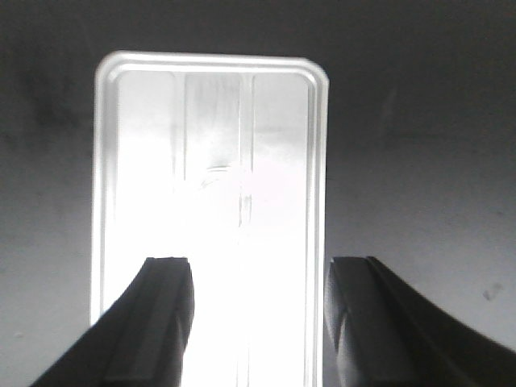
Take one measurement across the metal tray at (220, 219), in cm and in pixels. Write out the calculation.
Actual span ≈ 15.0 cm
Edge pixels: (92, 217), (323, 222)
Span in pixels = √((323 - 92)² + (222 - 217)²) = 231 px
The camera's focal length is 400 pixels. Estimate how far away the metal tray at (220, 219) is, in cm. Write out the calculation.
Depth = focal length · actual span / span in pixels = 400 · 15.0 / 231 = 26.0 cm
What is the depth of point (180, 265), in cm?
10.3
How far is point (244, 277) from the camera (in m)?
0.263
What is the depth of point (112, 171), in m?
0.258
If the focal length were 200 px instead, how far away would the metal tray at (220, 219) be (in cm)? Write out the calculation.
Depth = focal length · actual span / span in pixels = 200 · 15.0 / 231 = 13.0 cm
